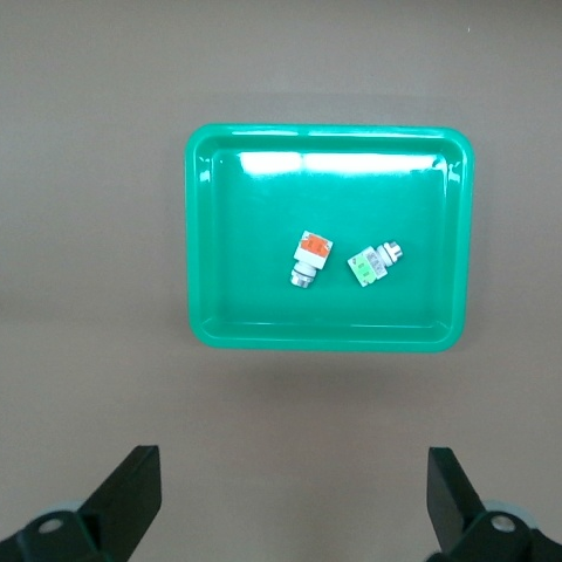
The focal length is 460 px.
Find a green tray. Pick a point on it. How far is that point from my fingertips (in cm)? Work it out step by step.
Where the fingertips would meet: pixel (296, 457), depth: about 16.4 cm
Green tray: pixel (363, 186), depth: about 54.9 cm
Ahead = object depth - fingertip depth = 54.9 - 16.4 = 38.5 cm
Right of the fingertips: about 5.8 cm
Down from the fingertips: about -18.2 cm
Distance = sqrt(ahead^2 + right^2 + down^2) = sqrt(38.5^2 + 5.8^2 + (-18.2)^2) = 43.0 cm
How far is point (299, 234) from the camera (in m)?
0.561
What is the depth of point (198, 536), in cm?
64.4
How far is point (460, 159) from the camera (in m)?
0.515
